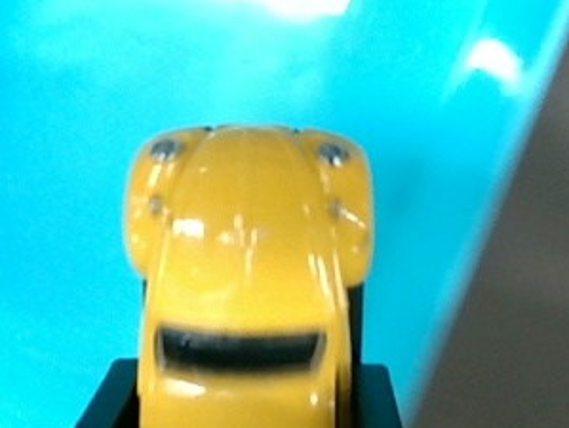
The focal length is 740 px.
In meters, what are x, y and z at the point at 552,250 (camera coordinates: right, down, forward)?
(0.111, 0.015, 0.304)

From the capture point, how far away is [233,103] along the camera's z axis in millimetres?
308

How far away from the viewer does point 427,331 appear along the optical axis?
0.222m

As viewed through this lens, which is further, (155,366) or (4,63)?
(4,63)

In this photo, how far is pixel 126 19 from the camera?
30.6cm

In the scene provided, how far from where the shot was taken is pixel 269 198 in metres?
0.137

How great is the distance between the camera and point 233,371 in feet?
0.437

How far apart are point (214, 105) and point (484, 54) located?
0.369ft

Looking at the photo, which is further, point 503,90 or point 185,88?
point 185,88

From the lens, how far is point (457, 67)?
292 millimetres

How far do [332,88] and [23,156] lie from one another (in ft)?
0.455

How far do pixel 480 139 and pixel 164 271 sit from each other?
0.133 metres

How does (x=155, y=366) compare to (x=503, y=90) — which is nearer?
(x=155, y=366)

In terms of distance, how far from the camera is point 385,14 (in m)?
0.292

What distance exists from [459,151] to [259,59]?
95 millimetres

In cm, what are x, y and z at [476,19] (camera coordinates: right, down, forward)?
(7.7, -7.7, 28.7)

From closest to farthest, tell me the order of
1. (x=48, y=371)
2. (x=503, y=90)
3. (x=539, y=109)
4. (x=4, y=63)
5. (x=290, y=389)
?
(x=290, y=389) < (x=503, y=90) < (x=539, y=109) < (x=4, y=63) < (x=48, y=371)

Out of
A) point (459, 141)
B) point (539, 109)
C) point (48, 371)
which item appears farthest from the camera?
point (48, 371)

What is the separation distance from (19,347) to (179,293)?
23.6cm

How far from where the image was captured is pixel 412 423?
327 millimetres

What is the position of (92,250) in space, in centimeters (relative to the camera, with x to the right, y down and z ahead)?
(-8.5, 1.5, 33.0)

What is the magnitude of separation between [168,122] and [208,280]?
0.622ft

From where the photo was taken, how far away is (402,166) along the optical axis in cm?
30.3
